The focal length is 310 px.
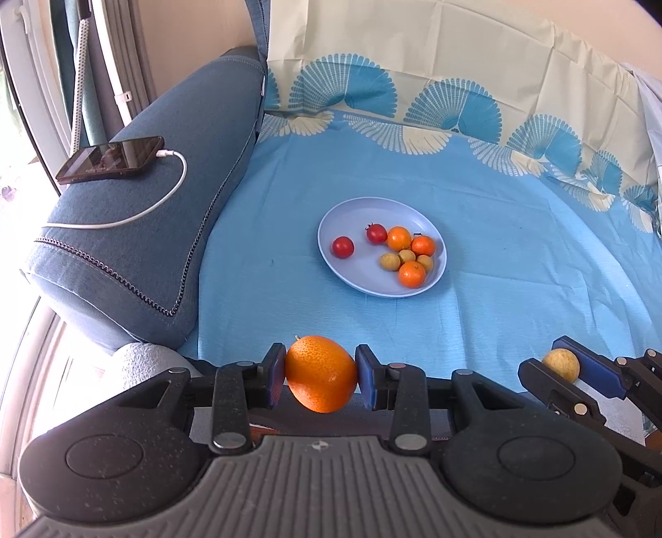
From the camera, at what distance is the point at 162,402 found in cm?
7.1

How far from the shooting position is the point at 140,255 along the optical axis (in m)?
0.287

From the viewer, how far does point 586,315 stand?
401 mm

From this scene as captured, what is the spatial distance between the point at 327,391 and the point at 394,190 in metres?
0.491

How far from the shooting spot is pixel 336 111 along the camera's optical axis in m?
0.668

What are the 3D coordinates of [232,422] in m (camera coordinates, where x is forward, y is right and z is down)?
(0.067, -0.022, 0.036)

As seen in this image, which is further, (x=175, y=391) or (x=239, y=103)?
(x=239, y=103)

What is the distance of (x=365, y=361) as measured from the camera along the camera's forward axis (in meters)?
0.120

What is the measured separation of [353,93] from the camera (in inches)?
24.89

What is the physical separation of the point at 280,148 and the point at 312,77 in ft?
0.671

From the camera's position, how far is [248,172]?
55.1 cm

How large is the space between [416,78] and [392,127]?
13.9 centimetres

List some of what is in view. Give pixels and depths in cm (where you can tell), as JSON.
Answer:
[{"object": "phone", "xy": [111, 159], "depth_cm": 30.1}, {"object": "white charging cable", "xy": [165, 194]}, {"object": "pale blue plate", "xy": [355, 214], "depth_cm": 48.8}, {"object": "patterned cloth", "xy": [476, 269], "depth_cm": 45.1}]

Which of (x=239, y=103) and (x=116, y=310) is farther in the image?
(x=239, y=103)

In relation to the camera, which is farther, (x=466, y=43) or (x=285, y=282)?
(x=466, y=43)

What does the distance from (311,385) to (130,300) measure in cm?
23.8

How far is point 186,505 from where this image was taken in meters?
0.039

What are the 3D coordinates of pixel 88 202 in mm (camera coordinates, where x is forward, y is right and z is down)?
(268, -266, -85)
